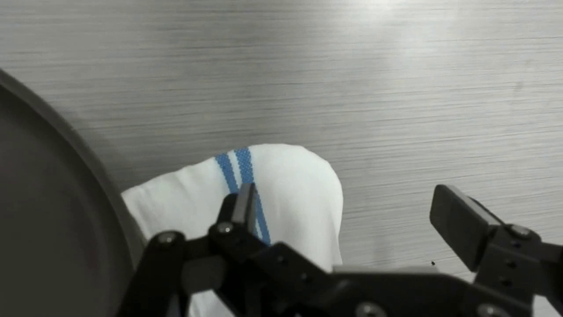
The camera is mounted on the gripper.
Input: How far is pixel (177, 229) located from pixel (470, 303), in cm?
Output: 18.4 cm.
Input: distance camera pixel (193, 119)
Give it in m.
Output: 0.235 m.
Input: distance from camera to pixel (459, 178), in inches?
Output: 10.7 in.
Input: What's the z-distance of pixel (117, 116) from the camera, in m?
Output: 0.226 m.
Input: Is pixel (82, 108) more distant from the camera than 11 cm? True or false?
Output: True.
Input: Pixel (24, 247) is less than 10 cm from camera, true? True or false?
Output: False.
